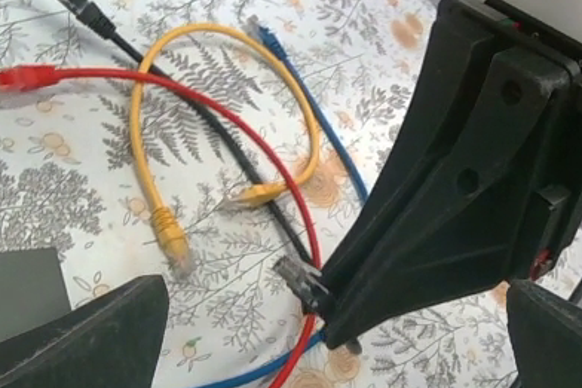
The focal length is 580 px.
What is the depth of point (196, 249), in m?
0.368
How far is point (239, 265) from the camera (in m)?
0.383
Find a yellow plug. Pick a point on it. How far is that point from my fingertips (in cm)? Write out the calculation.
Where the fingertips would meet: at (334, 293), depth ≈ 14.9 cm
Yellow plug: at (168, 231), depth ≈ 35.6 cm
Ahead = object depth - fingertip depth = 35.6 - 14.9 = 20.7 cm
Right of the fingertips ≈ -10.4 cm
Down from the fingertips ≈ -1.3 cm
Straight-line distance = sqrt(ahead^2 + right^2 + down^2) = sqrt(20.7^2 + (-10.4)^2 + (-1.3)^2) = 23.2 cm
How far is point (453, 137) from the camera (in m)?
0.207
